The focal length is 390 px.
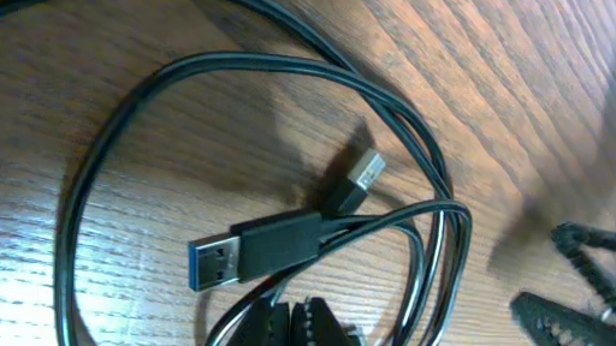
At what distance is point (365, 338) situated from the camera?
0.18 m

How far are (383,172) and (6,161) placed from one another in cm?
11.7

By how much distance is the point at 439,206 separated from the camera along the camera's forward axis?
0.15 metres

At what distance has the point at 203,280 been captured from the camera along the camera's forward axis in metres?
0.09

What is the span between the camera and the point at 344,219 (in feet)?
0.41

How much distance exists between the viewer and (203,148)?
10.7 cm

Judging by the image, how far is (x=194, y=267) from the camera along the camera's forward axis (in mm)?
89

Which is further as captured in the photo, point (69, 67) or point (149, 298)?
point (149, 298)

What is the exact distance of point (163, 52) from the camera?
9.4 centimetres

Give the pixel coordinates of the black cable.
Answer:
(272, 240)

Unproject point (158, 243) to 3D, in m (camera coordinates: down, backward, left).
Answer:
(0.020, -0.109, 0.043)

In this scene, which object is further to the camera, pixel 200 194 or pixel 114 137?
pixel 200 194

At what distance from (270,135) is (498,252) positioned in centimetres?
17.0

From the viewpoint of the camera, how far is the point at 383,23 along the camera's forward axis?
127 millimetres

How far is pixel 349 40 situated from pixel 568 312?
0.557 feet

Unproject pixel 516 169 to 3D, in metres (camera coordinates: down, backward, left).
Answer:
(-0.001, -0.205, -0.107)

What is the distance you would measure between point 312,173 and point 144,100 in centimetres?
5.9
